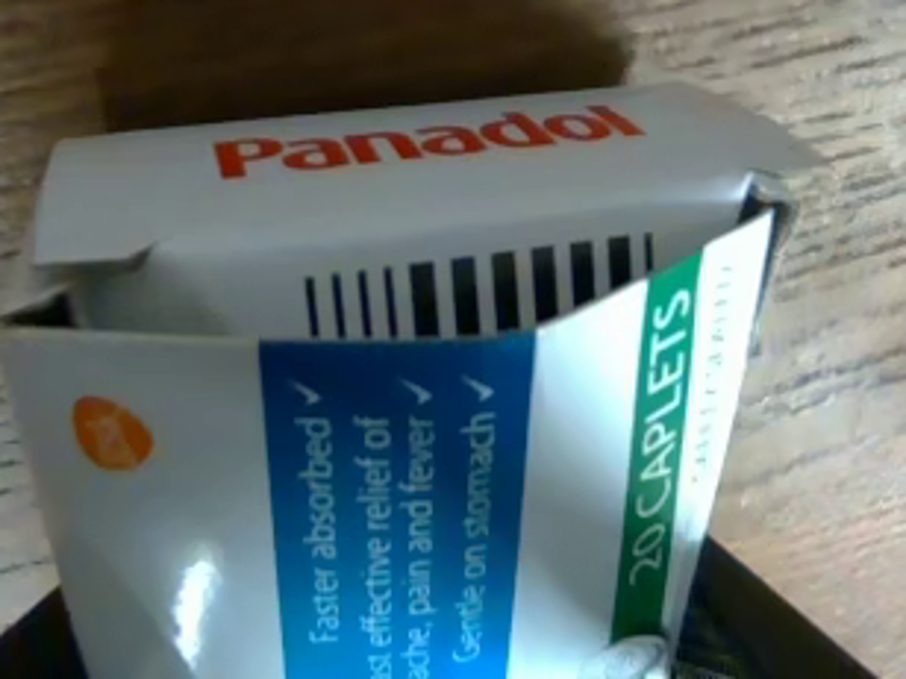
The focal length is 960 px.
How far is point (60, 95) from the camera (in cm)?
7.3
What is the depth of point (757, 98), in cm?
8.8
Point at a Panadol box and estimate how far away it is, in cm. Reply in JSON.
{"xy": [375, 333], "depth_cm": 5.6}
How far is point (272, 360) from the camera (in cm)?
5.2
